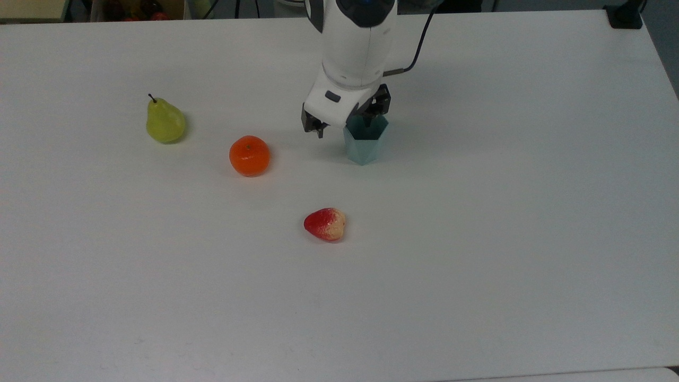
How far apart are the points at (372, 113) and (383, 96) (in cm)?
4.6
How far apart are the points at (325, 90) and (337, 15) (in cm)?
13.4
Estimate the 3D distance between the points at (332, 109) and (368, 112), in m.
0.159
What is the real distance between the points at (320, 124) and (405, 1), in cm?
25.4
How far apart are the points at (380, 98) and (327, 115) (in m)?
0.162
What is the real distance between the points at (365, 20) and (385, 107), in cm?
27.9
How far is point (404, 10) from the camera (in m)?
0.635
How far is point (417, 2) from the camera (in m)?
0.613
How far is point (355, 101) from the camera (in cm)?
63.9
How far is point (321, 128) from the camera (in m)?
0.801
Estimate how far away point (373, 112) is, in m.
0.808
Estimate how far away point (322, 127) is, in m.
0.796
